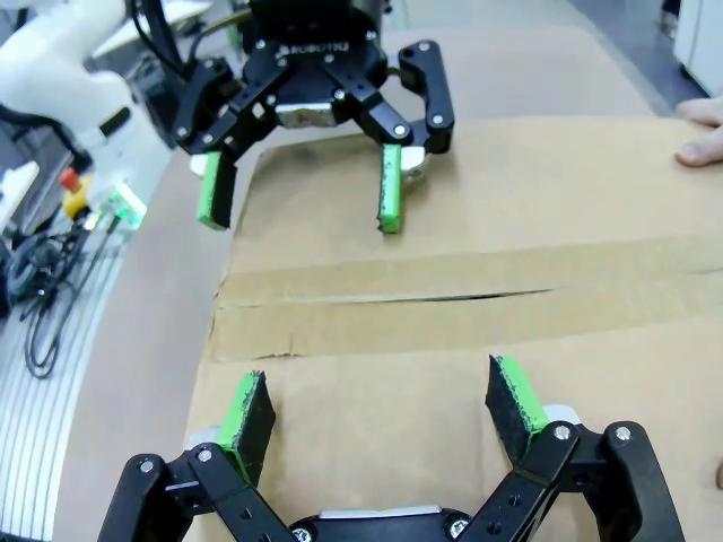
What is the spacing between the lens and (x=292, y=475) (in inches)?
5.03

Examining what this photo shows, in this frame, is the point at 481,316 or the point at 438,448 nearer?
the point at 438,448

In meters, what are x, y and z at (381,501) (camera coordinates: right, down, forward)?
(0.006, 0.071, 0.117)

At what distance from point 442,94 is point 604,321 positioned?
0.422 ft

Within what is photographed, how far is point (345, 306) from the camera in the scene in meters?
0.18

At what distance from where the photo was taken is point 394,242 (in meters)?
0.19

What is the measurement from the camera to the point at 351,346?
0.16 meters

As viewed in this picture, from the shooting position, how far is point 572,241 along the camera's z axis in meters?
0.17

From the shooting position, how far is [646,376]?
119 mm

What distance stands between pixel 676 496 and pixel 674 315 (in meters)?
0.08

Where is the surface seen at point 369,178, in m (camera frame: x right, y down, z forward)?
(0.004, -0.054, 0.215)

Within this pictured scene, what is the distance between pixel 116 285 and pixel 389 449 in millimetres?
358

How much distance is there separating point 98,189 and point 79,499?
0.51 m

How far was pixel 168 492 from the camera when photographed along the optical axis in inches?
3.50

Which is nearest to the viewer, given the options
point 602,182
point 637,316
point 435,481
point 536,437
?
point 536,437

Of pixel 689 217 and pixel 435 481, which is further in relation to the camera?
pixel 689 217

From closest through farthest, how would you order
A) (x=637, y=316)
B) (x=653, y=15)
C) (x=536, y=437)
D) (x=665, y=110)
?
1. (x=536, y=437)
2. (x=637, y=316)
3. (x=665, y=110)
4. (x=653, y=15)

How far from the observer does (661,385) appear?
116mm

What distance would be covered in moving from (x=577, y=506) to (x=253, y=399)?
0.11 metres

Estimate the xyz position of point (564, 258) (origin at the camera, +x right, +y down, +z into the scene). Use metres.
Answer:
(0.091, -0.010, 0.169)

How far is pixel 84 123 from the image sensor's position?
1.463 ft

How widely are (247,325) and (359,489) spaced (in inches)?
3.21

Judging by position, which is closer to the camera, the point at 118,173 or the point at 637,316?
the point at 637,316
